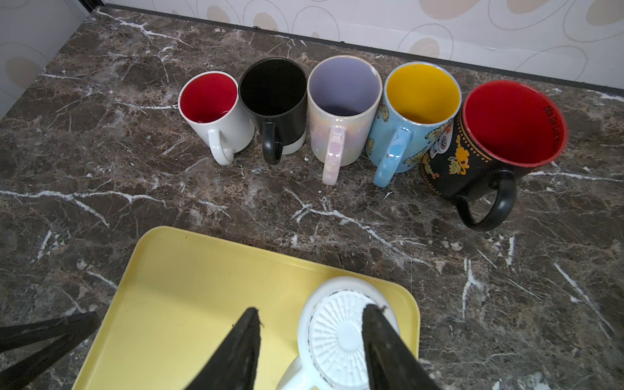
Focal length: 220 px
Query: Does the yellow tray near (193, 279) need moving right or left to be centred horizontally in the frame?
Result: right
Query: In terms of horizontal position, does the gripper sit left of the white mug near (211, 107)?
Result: no
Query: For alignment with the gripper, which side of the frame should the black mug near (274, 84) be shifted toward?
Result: right
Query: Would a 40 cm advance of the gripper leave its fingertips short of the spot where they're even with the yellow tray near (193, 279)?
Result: no
